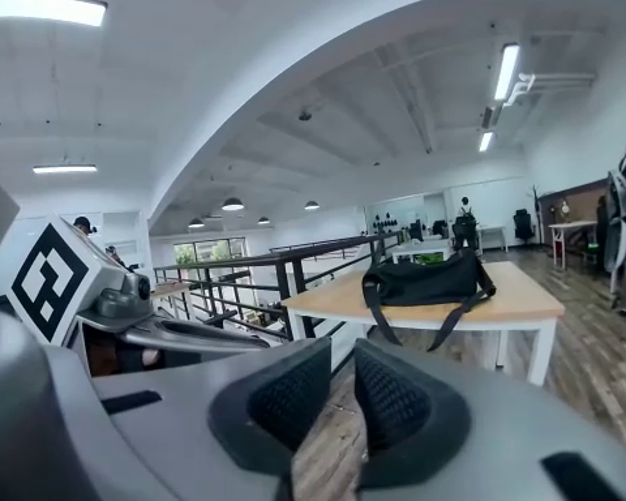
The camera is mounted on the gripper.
Which sits in front relative to the camera, pixel 348,215 or pixel 467,329? Return JSON.
Answer:
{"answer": "pixel 467,329"}
Tell me how far into the scene pixel 404,91 sits, measured from the camera. (in meters) Return JSON.
Answer:
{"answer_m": 2.61}
How far are pixel 494,120 and pixel 421,191 from each other (meters)? Return JSON.
Answer:
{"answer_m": 3.24}
Distance from pixel 467,329 to pixel 445,196 (meters)? Return JSON.
Answer:
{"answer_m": 5.92}
How far does pixel 494,120 lie from the point of view of this shot (meters)? Return JSON.
Answer:
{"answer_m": 2.18}
From this vantage point, how far off is pixel 445,196 (meters)? Return JSON.
Answer:
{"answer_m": 4.94}
